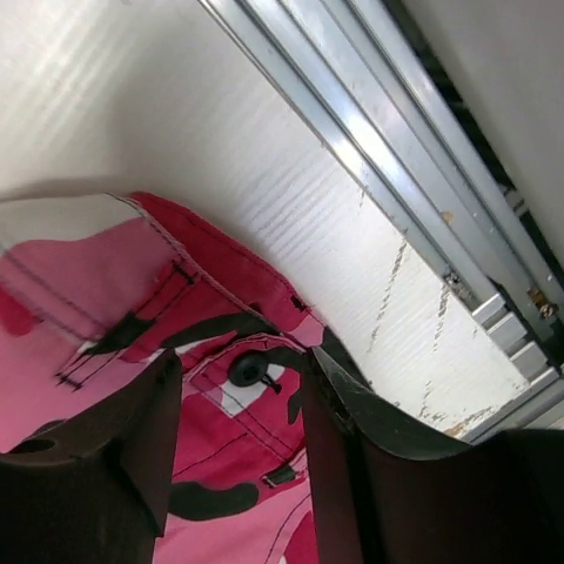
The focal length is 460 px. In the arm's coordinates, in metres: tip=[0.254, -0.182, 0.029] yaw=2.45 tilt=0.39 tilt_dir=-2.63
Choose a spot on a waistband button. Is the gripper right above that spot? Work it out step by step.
Waistband button: pixel (249, 371)
Spot straight below the gripper: (223, 319)
Offset right in the picture ≈ 0.010 m
Offset up in the picture ≈ -0.027 m
Picture right, in the arm's axes = (cos(yaw), sin(yaw)) = (cos(2.45), sin(2.45)) = (-0.770, 0.638)
Picture up, in the arm's axes = (-sin(yaw), cos(yaw)) = (-0.638, -0.770)
Move = offset right * picture right + offset up * picture up = 0.010 * (-0.770, 0.638) + (-0.027) * (-0.638, -0.770) = (0.010, 0.027) m
New position = tip + move = (0.254, -0.182) + (0.010, 0.027) = (0.264, -0.155) m
Length of the move = sqrt(0.010^2 + 0.027^2) = 0.029 m
Lined up (within 0.02 m)? 0.029 >= 0.02, so no
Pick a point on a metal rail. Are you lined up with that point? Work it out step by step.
Metal rail: pixel (414, 165)
Spot straight below the gripper: (223, 319)
Offset right in the picture ≈ 0.102 m
Offset up in the picture ≈ 0.039 m
Picture right, in the arm's axes = (cos(yaw), sin(yaw)) = (cos(2.45), sin(2.45)) = (-0.770, 0.638)
Picture up, in the arm's axes = (-sin(yaw), cos(yaw)) = (-0.638, -0.770)
Move = offset right * picture right + offset up * picture up = 0.102 * (-0.770, 0.638) + 0.039 * (-0.638, -0.770) = (-0.103, 0.035) m
New position = tip + move = (0.254, -0.182) + (-0.103, 0.035) = (0.151, -0.147) m
Length of the move = sqrt((-0.103)^2 + 0.035^2) = 0.109 m
Lined up (within 0.02 m)? 0.109 >= 0.02, so no
